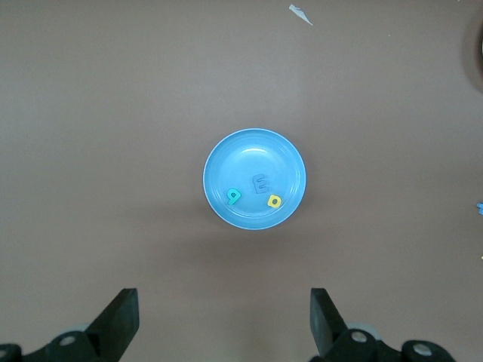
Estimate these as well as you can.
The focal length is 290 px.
the blue plate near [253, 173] left/right from fingers:
1.2 in right
the blue plate depth along approach from fingertips:
16.5 in
